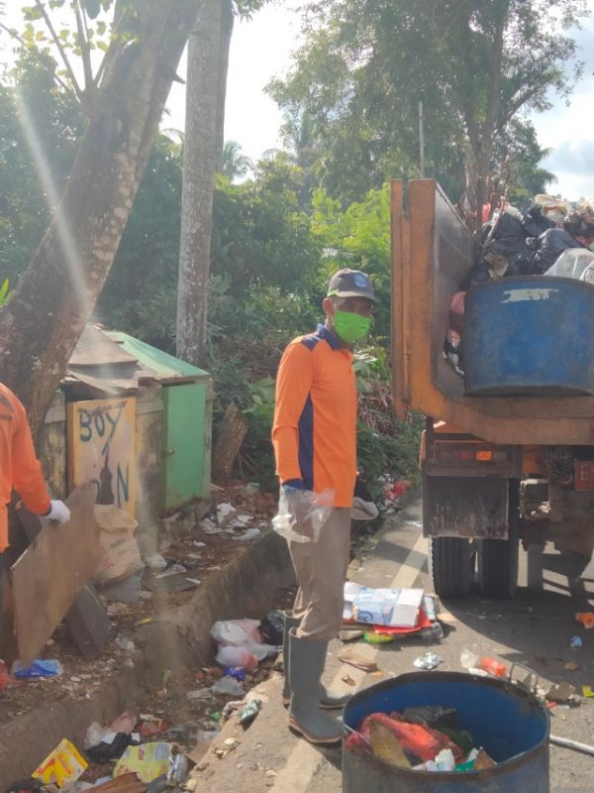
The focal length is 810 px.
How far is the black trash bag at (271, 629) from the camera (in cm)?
508.6
